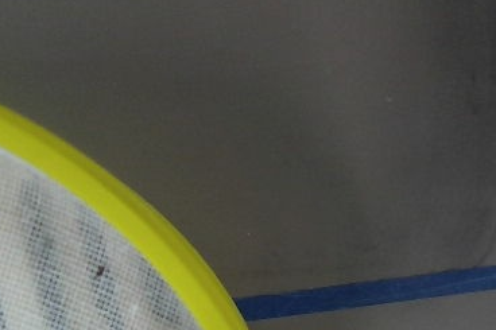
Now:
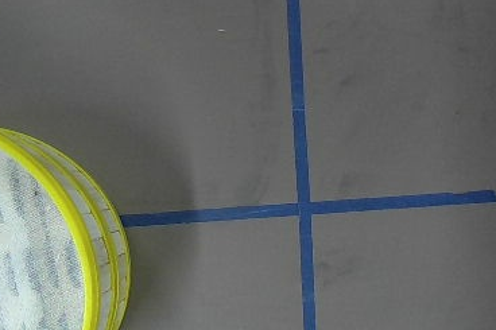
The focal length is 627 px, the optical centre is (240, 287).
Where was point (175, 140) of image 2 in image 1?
[327, 147]
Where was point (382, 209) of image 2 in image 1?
out of view
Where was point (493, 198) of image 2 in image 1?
out of view
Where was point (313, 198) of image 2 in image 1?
out of view
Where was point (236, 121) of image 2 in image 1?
[444, 106]
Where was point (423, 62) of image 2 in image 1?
out of view
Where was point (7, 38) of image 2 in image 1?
out of view
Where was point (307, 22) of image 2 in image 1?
out of view
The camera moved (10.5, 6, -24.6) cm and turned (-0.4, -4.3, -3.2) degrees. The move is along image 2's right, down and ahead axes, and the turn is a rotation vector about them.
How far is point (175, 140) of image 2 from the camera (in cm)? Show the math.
In image 1: (327, 147)
Lens distortion: small
With the camera's turn undone = (327, 147) rotated by (0.4, 4.3, 3.2) degrees = (384, 147)
Shift in x = 384 − 175 = 209 px
Pixels from centre = 384 − 240 = 144 px
Depth = (focal length × move right − pixels from centre × move ahead) ÷ shift = (627 × 10.5 − 144 × (-24.6)) ÷ 209 = (6583.5 − (-3542.4)) ÷ 209 = 10125.9 ÷ 209 = 48.4 cm
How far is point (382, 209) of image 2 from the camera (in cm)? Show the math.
In image 1: out of view, so can't triangulate
Depth ≈ 49.6 cm
